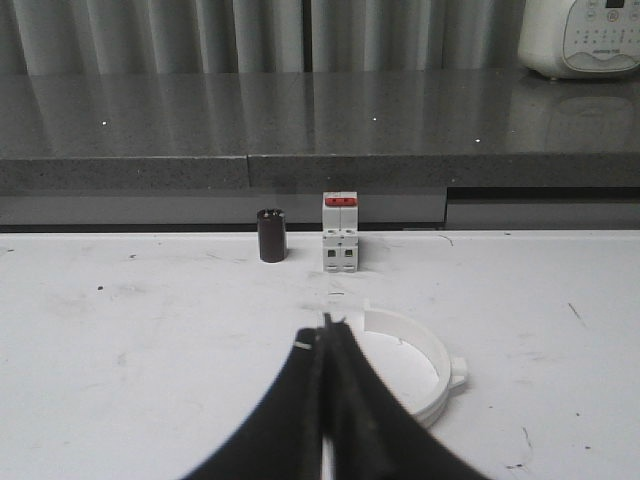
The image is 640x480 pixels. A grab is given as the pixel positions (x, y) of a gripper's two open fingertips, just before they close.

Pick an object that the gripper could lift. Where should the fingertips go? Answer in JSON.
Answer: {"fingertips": [[412, 356], [449, 350]]}

